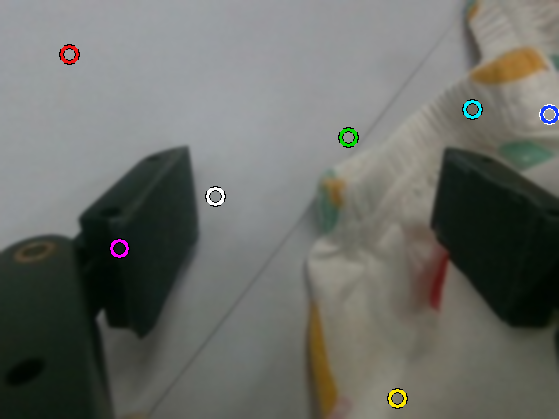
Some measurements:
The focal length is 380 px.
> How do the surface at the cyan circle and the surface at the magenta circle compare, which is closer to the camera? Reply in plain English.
Out of the surface at the cyan circle and the surface at the magenta circle, closest to the camera is the surface at the magenta circle.
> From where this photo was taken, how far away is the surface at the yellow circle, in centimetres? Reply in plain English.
The camera sees the surface at the yellow circle at a depth of 9.1 cm.
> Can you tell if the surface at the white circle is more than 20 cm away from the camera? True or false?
false
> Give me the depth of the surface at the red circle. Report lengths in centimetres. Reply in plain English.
Seen from the camera, the surface at the red circle lies at a depth of 10.9 cm.
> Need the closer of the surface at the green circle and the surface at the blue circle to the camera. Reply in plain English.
Out of the surface at the green circle and the surface at the blue circle, closest to the camera is the surface at the blue circle.
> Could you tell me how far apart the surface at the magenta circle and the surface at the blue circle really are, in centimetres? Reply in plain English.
The segment joining the surface at the magenta circle and the surface at the blue circle has a length of 10.1 cm.
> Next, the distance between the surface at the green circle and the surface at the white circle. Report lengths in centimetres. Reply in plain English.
Measured in 3D, the distance from the surface at the green circle to the surface at the white circle is 4.9 cm.
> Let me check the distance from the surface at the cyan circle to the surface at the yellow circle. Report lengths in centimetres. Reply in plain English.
The distance from the surface at the cyan circle to the surface at the yellow circle is 7.6 cm.
